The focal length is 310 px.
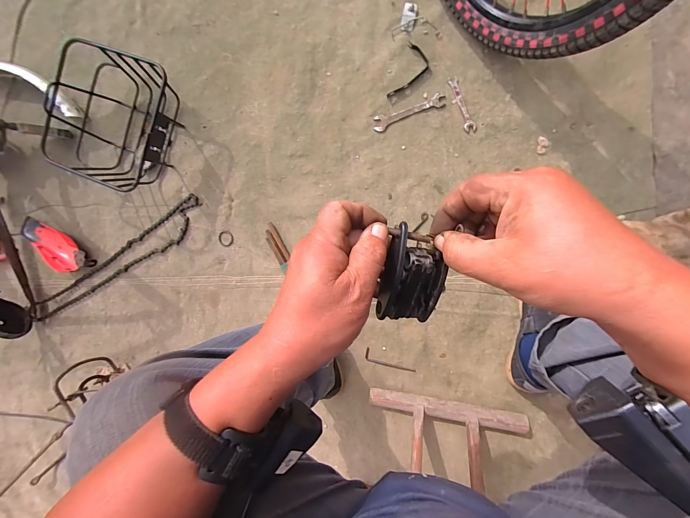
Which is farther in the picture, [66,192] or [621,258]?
[66,192]

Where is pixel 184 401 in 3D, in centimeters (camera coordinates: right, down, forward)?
(-11.0, 9.8, 21.3)

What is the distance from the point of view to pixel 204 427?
0.656 feet

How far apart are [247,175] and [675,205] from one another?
0.85 m

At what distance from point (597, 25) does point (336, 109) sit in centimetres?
44.0

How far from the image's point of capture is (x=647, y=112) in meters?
0.59

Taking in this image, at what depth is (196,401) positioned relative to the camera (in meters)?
0.21

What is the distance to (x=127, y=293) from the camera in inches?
30.16

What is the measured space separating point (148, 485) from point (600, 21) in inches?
27.57

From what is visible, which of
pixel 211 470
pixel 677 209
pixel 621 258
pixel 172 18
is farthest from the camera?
pixel 172 18

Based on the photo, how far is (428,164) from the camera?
0.65 metres

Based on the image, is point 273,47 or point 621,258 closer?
point 621,258

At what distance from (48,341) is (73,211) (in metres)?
0.35

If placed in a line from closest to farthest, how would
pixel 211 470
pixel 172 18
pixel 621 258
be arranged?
1. pixel 621 258
2. pixel 211 470
3. pixel 172 18

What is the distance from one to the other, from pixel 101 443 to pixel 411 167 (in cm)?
62.7

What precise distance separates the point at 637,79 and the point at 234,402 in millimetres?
849

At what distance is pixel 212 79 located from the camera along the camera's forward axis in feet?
2.25

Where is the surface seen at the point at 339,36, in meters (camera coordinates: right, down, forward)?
(-0.011, -0.462, 0.646)

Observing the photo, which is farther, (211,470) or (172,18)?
(172,18)

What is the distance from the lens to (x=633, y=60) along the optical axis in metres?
0.58

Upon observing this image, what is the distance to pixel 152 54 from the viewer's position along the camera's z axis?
68.1cm

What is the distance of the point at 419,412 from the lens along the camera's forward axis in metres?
0.65

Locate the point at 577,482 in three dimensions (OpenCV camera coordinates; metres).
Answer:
(0.221, 0.213, 0.296)
